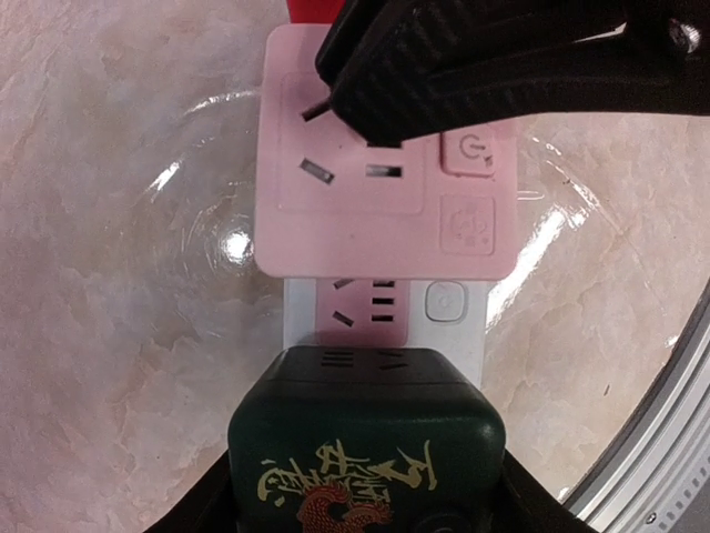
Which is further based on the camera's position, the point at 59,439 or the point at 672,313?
the point at 672,313

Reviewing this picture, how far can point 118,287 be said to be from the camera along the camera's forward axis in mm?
163

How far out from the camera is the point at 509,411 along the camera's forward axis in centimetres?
18.0

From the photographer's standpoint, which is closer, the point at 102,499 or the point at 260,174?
the point at 260,174

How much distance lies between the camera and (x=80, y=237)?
0.160 meters

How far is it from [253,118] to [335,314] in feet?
0.314

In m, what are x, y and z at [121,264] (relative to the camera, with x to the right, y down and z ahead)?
(-0.110, -0.001, 0.162)

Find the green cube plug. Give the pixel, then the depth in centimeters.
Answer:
[366,445], 6.7 centimeters

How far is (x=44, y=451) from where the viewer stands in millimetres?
162

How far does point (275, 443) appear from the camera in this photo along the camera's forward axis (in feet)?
0.222

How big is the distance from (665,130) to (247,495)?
27.7 centimetres

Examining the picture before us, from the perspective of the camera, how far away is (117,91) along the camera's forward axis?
157 millimetres

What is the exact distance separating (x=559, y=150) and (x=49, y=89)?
276 millimetres

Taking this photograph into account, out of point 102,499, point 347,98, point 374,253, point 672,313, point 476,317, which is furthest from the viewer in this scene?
point 672,313

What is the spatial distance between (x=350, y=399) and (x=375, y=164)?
1.85 inches

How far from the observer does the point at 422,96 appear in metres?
0.059

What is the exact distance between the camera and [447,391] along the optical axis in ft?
0.248

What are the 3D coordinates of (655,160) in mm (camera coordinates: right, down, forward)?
(179, -64, 182)
